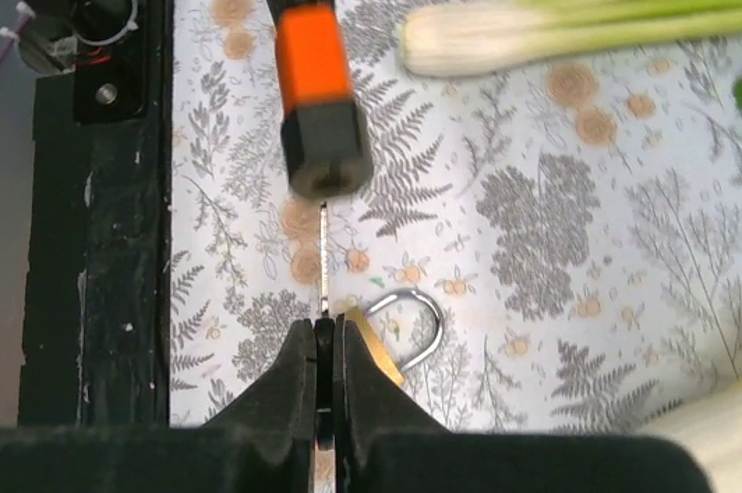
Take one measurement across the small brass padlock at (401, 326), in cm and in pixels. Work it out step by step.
True size ~ 5.5 cm
Opposite edges: (382, 297), (423, 358)
Apparent size = sqrt((423 - 382)**2 + (358 - 297)**2) = 73 px
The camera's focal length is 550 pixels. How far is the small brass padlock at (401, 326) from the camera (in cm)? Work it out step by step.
Distance = focal length * true size / apparent size = 550 * 5.5 / 73 = 41.4 cm
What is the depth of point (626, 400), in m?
0.379
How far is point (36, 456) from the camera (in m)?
0.033
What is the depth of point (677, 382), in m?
0.377
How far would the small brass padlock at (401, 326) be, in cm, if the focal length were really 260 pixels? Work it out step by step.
Distance = focal length * true size / apparent size = 260 * 5.5 / 73 = 19.6 cm
